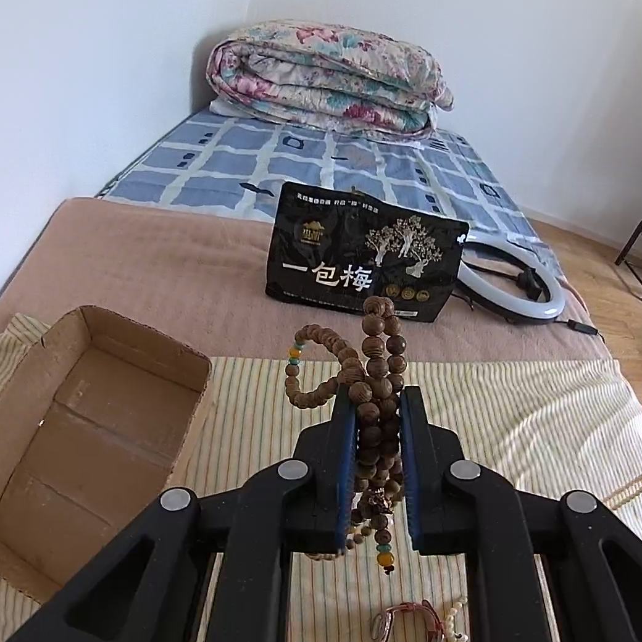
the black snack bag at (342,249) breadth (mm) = 146
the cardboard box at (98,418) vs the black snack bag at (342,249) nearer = cardboard box
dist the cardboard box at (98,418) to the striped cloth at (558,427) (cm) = 52.0
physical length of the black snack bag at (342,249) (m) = 0.232
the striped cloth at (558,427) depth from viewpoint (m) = 0.432
